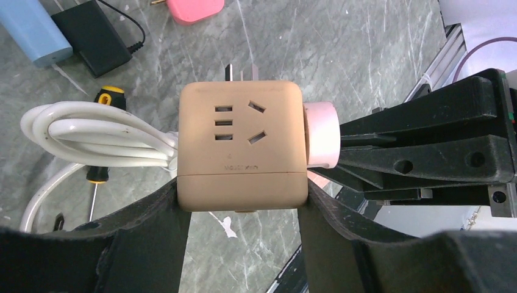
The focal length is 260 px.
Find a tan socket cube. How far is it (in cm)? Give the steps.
Position in the image: (242, 155)
Opposite edges: (240, 82), (243, 210)
Span in pixels = √((243 - 240)² + (210 - 82)²) = 128 px
Physical span ≈ 5.5 cm
Distance from the camera = focal length · physical span / span in pixels = 260 · 5.5 / 128 = 11.2 cm
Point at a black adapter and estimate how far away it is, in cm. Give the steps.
Position in the image: (83, 24)
Opposite edges: (74, 49), (111, 24)
Span in pixels = √((111 - 74)² + (49 - 24)²) = 45 px
Physical span ≈ 3.5 cm
Distance from the camera = focal length · physical span / span in pixels = 260 · 3.5 / 45 = 20.2 cm
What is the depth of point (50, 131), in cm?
13.4
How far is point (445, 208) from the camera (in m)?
0.669
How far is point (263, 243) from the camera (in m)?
0.359
